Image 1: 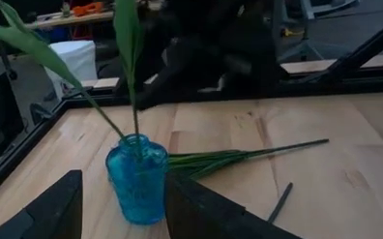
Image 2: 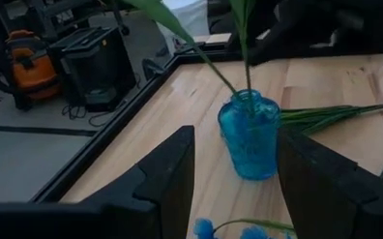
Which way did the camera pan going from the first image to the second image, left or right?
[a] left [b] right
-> [a]
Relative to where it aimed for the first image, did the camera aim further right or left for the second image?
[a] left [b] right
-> [a]
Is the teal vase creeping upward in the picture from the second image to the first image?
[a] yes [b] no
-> [b]
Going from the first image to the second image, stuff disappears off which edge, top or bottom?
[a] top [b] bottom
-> [a]
